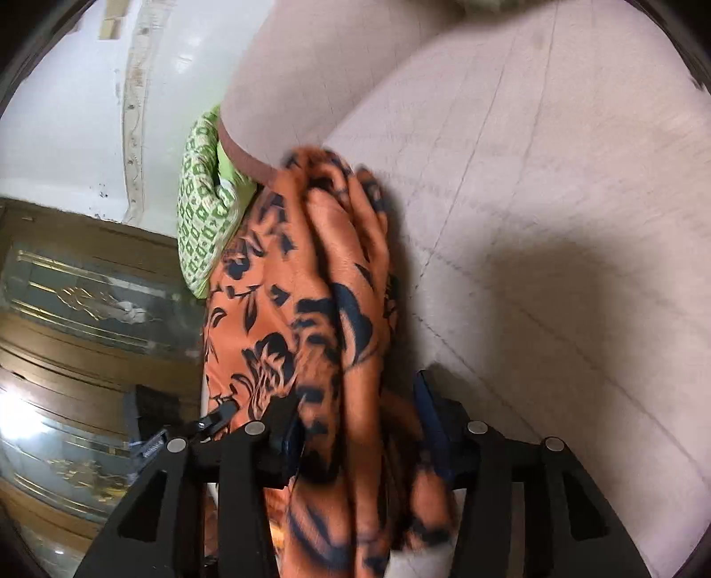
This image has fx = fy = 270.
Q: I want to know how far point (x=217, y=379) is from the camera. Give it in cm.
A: Depth: 23.0 cm.
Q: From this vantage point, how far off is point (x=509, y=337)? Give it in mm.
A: 108 mm.
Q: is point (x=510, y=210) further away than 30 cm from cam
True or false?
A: False
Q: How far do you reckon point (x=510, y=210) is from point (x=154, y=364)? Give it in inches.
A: 57.7 in
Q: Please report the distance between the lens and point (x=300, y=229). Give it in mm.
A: 138 mm or so.
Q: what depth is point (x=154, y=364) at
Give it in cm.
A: Somewhere near 105.4 cm.
